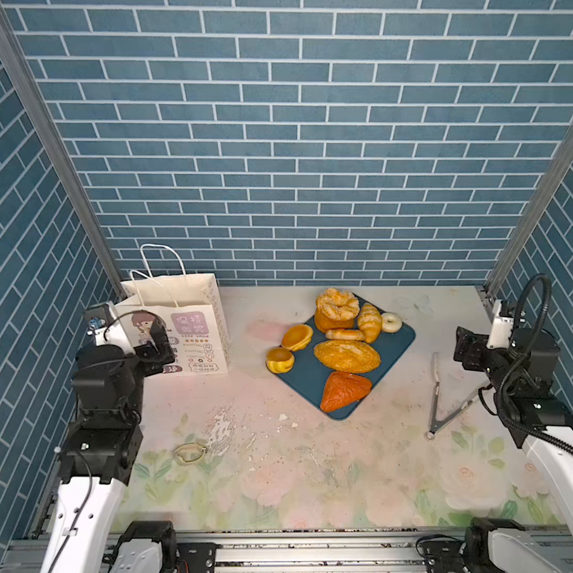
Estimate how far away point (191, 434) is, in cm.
92.8
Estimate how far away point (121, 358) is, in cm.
50.7
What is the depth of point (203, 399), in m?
0.99
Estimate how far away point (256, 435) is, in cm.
93.1
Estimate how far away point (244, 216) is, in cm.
110.1
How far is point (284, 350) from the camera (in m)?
1.06
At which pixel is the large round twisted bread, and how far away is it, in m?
(331, 302), 1.120 m
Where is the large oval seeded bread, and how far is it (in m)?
(331, 355), 1.019 m
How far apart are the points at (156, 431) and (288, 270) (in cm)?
61.7
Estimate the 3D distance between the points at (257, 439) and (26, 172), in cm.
78.6
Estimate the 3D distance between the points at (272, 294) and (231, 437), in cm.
48.3
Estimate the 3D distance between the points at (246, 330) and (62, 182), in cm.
60.5
